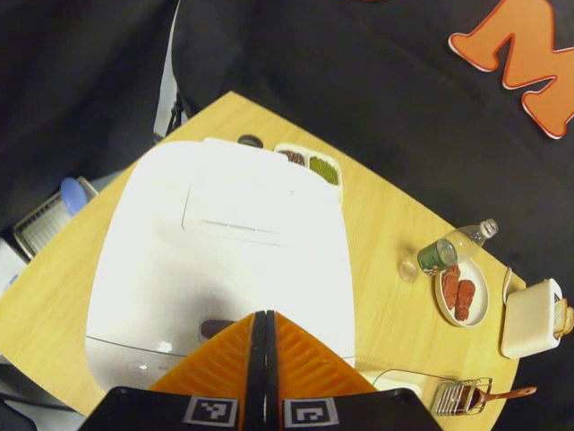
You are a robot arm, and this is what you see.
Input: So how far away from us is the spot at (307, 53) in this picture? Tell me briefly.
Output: The range from the camera to the spot at (307, 53) is 63.0 centimeters.
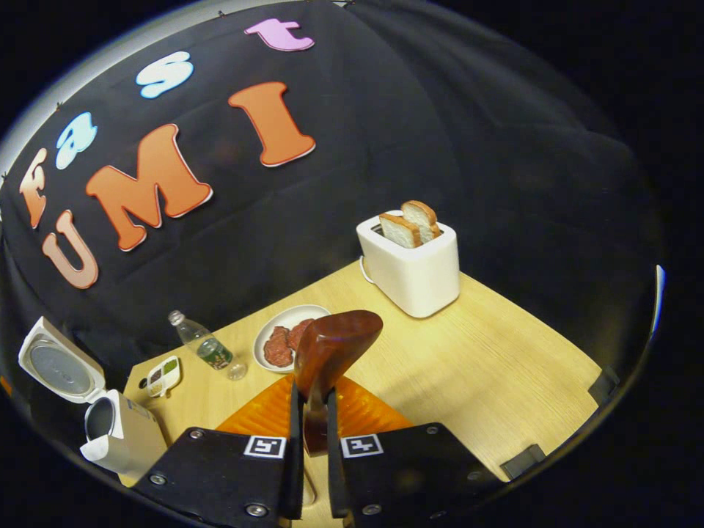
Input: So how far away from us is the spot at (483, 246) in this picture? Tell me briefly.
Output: The range from the camera to the spot at (483, 246) is 74.8 centimeters.
